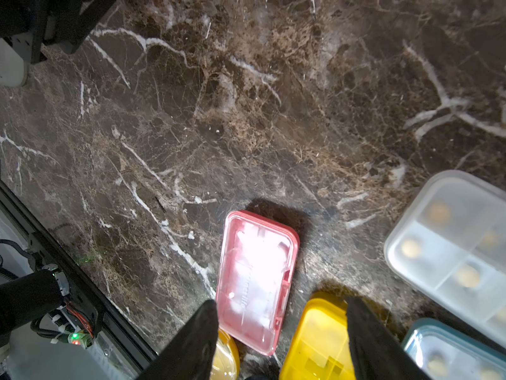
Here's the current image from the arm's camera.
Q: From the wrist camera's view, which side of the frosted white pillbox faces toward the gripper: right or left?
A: Left
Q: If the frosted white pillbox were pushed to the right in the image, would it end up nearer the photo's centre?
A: No
